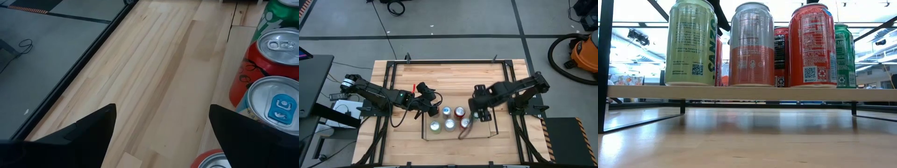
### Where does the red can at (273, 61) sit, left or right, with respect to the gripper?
Right.

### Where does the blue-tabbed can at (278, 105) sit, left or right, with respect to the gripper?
Right.

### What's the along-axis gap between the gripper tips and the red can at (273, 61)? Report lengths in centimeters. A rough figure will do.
6 cm.

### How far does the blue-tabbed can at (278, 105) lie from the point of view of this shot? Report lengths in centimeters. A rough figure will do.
12 cm.

